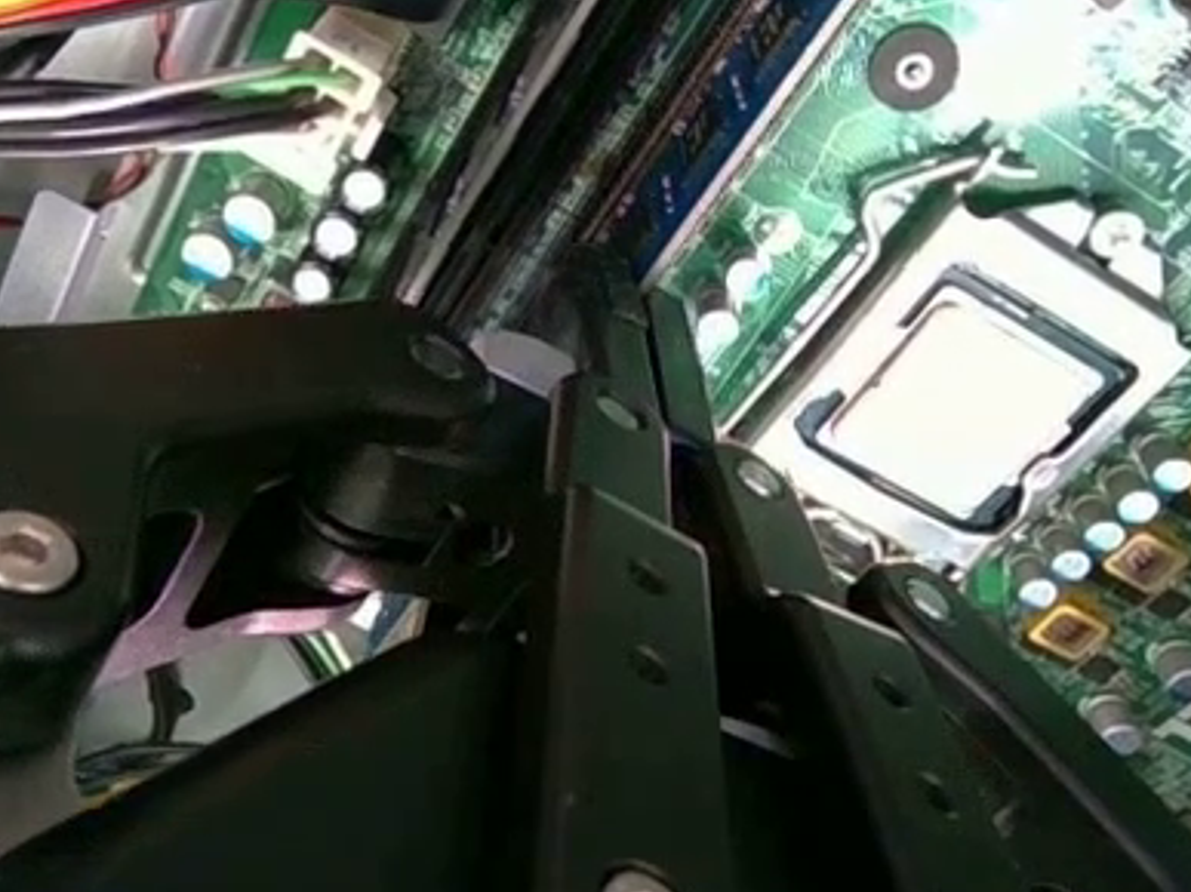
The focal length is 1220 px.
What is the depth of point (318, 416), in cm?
10.4
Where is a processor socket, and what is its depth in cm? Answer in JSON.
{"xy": [986, 355], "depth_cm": 18.2}
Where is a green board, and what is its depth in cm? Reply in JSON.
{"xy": [1066, 78], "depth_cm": 16.4}
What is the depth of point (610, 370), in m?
0.14
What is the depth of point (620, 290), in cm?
15.9
